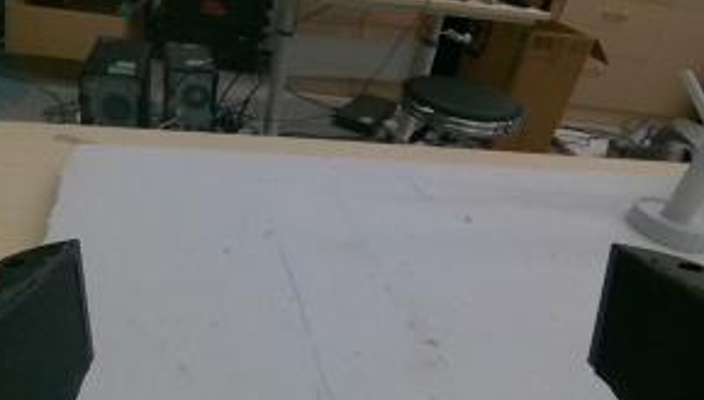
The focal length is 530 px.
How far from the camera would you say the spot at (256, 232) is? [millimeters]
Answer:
323
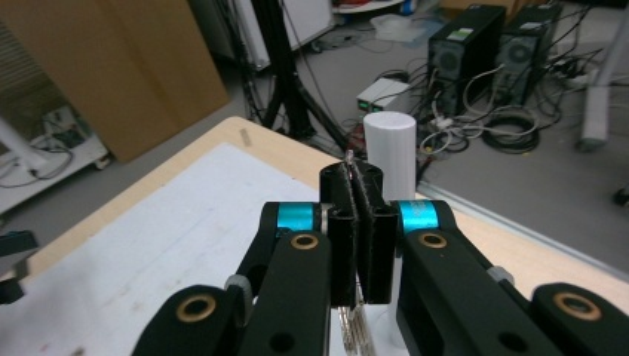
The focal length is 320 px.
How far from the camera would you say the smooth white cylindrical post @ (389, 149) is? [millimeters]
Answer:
126
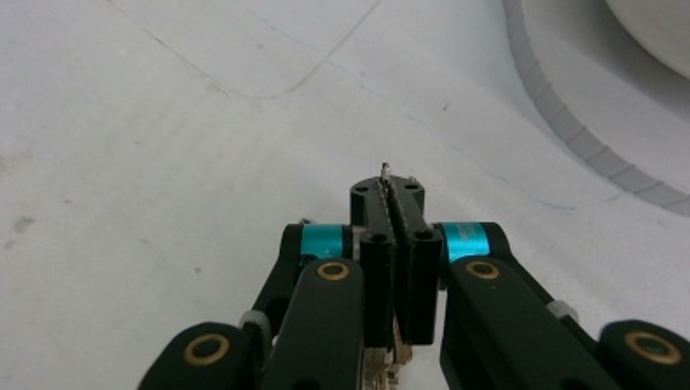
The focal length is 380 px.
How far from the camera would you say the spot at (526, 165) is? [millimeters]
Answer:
148
